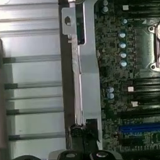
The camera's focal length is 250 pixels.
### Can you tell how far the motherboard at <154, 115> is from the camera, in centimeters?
Estimated at 37.0 cm.

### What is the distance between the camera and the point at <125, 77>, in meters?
Estimated at 0.364 m.

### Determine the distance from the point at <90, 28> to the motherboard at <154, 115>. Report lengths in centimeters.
Estimated: 20.3 cm.

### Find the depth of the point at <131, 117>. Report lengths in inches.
14.5 in, roughly.

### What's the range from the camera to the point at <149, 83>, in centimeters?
Looks like 36.5 cm.

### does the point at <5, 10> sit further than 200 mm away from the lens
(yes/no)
Yes

